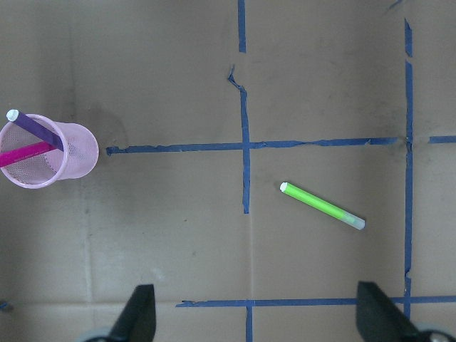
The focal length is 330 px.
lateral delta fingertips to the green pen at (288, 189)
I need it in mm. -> 73 mm right
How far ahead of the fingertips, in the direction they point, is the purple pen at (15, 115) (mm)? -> ~227 mm
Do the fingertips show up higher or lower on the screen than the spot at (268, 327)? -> higher
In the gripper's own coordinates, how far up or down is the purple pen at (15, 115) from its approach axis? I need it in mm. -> 101 mm up
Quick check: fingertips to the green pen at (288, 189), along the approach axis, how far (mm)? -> ~320 mm
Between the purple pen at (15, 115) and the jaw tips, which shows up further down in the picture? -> the jaw tips
